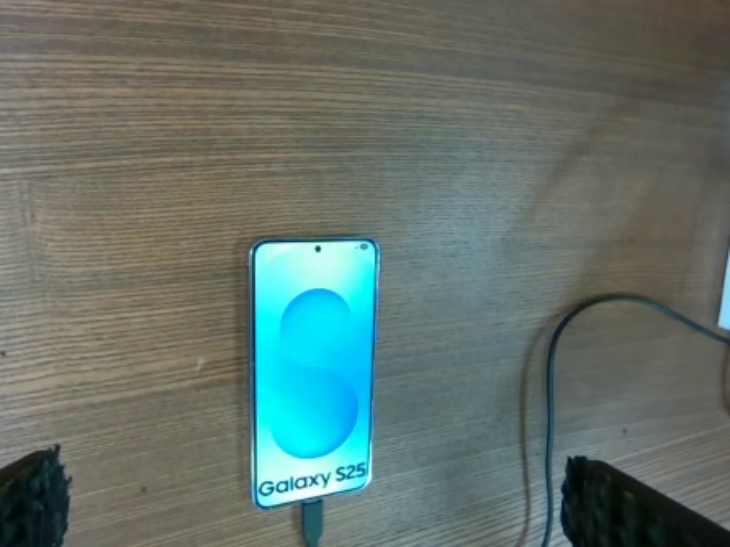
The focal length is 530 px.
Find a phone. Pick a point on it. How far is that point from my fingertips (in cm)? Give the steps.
Where the fingertips would meet: pixel (319, 484), depth ≈ 9.5 cm
Phone: pixel (315, 275), depth ≈ 27.3 cm
Ahead = object depth - fingertip depth = 27.3 - 9.5 = 17.8 cm
Right of the fingertips ≈ -0.4 cm
Down from the fingertips ≈ -4.5 cm
Straight-line distance = √(ahead² + right² + down²) = √(17.8² + (-0.4)² + (-4.5)²) = 18.4 cm
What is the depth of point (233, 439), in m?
0.280
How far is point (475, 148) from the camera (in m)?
0.310
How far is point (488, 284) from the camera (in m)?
0.331
